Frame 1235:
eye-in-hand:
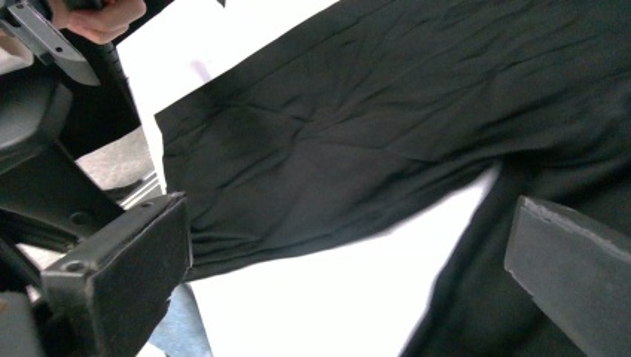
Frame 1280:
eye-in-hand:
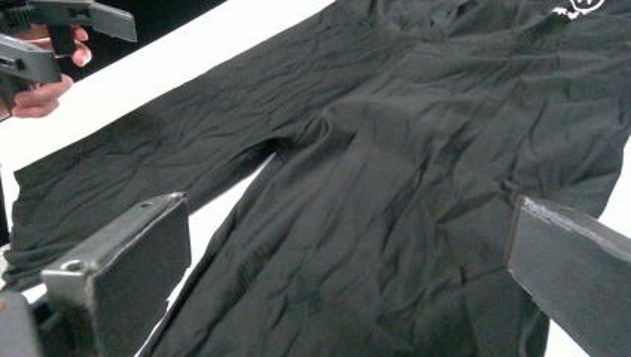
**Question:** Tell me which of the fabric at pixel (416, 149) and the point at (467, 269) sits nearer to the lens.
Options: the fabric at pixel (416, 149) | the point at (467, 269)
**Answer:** the point at (467, 269)

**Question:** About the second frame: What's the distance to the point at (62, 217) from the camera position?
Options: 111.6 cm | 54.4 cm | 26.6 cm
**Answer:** 26.6 cm

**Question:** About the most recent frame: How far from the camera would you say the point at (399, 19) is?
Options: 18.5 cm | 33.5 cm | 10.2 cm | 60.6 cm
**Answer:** 33.5 cm

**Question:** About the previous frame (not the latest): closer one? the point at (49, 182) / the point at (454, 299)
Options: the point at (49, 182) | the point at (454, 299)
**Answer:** the point at (454, 299)

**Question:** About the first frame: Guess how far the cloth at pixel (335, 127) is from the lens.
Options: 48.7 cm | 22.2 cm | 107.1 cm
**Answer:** 22.2 cm

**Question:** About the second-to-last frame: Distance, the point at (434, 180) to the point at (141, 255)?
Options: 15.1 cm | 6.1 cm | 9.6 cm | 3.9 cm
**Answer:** 15.1 cm

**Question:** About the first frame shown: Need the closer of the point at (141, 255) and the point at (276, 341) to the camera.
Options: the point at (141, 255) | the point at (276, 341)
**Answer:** the point at (141, 255)

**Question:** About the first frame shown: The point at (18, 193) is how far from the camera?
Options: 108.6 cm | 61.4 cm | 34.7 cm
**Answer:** 34.7 cm

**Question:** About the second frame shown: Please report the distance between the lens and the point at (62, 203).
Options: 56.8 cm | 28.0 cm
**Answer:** 28.0 cm

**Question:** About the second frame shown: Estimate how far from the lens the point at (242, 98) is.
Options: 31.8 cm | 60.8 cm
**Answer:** 31.8 cm

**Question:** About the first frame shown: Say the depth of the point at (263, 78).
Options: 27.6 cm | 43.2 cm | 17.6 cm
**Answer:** 27.6 cm

